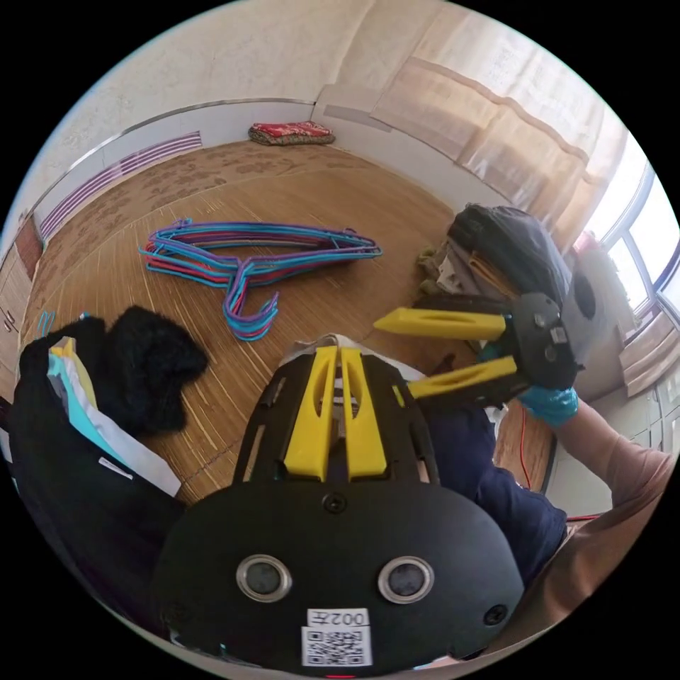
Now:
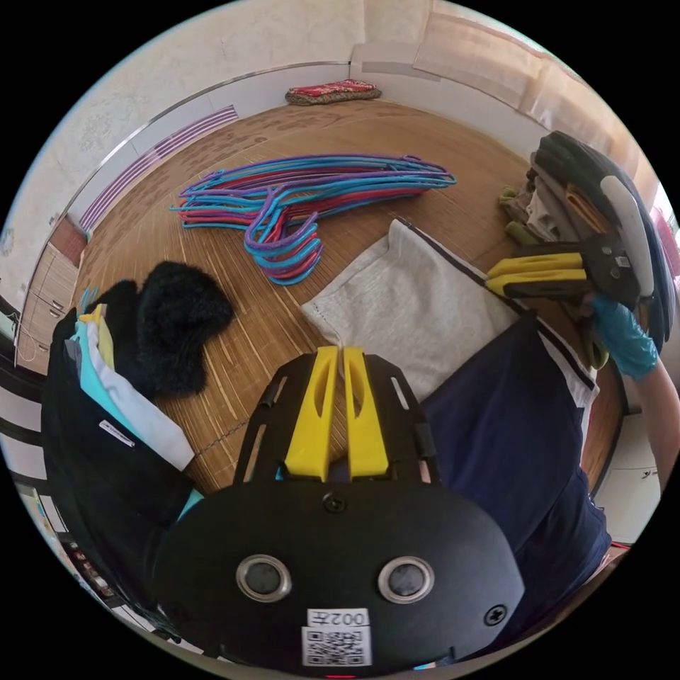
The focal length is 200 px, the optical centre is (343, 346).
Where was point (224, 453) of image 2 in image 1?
[209, 479]
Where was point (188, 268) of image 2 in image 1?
[164, 319]
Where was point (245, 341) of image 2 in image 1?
[218, 386]
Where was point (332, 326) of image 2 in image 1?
hidden
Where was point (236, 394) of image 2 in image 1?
[215, 429]
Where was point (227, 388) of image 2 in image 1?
[205, 425]
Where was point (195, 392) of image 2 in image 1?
[177, 429]
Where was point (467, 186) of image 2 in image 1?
[393, 248]
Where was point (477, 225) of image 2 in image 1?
[397, 285]
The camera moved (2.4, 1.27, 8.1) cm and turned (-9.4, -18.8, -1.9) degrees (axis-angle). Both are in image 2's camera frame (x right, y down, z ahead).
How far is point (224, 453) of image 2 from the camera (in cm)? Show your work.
Match in image 1: (209, 479)
Lens distortion: too large to triangulate
Depth ≈ 17.0 cm
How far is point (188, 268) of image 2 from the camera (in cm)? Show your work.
Match in image 1: (164, 319)
Lens distortion: too large to triangulate
Depth ≈ 18.9 cm
